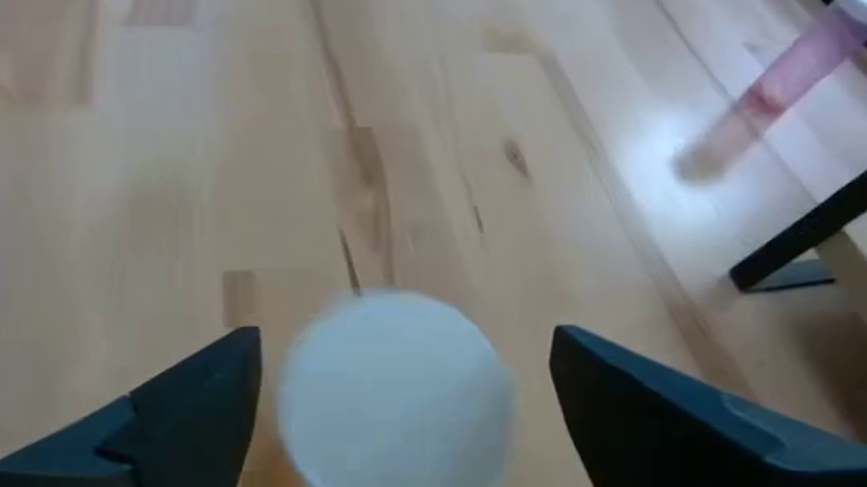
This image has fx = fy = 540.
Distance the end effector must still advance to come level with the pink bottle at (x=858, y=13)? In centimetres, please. 16.7 cm
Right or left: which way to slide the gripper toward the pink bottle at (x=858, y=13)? Right
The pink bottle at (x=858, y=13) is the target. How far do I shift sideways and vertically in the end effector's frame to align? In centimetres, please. 20.8 cm to the right and 7.9 cm up
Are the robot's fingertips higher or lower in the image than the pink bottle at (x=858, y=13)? Lower
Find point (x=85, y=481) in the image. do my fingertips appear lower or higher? Higher
